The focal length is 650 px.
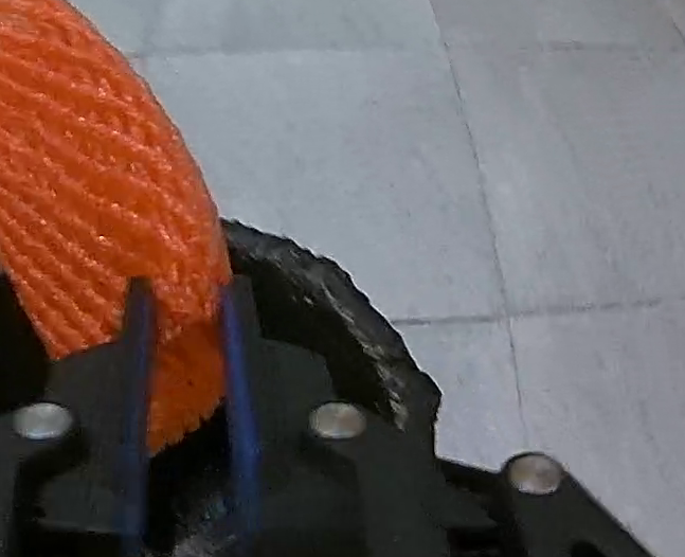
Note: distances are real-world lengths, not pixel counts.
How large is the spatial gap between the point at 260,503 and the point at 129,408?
0.024 m

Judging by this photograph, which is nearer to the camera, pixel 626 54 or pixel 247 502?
pixel 247 502

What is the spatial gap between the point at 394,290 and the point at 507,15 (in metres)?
0.567

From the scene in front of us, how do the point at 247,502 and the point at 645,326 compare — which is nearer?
the point at 247,502

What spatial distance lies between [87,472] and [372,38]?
3.163ft

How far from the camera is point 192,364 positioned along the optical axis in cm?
12.3

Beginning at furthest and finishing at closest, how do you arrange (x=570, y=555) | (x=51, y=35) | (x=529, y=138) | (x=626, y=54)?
1. (x=626, y=54)
2. (x=529, y=138)
3. (x=51, y=35)
4. (x=570, y=555)

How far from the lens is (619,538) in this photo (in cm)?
6.9

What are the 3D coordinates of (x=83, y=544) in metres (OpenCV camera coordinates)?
(-0.028, 0.033, 0.068)

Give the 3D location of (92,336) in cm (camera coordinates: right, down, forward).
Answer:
(-4.9, 1.3, 12.4)

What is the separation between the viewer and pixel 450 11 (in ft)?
3.269

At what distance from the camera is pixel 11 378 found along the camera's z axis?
1.356 ft

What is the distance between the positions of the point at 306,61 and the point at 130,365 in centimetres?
89.2

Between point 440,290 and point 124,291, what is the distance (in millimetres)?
603

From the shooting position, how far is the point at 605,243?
2.435 ft

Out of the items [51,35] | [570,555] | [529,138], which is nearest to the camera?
[570,555]

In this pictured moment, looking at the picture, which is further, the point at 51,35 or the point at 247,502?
the point at 51,35

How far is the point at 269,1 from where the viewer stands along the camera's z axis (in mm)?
1009

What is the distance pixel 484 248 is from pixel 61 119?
65.1cm

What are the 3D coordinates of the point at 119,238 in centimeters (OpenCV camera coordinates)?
(-4.3, -0.7, 12.1)

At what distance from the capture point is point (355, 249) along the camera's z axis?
0.735 m

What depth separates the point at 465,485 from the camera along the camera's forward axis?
0.083 m

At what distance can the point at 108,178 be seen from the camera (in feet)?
0.399
